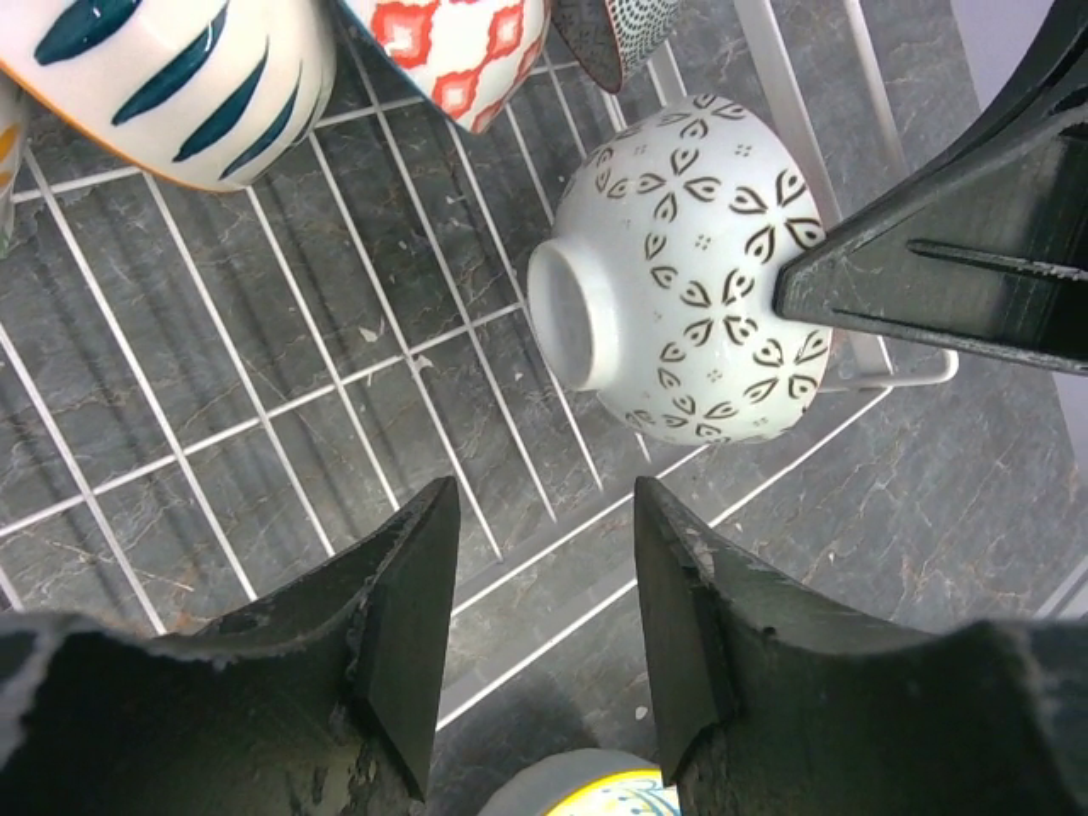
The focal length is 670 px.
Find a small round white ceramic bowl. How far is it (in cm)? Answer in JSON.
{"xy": [198, 89], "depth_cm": 14.6}
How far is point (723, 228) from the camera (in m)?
0.174
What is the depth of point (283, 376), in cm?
25.9
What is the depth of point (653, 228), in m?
0.180
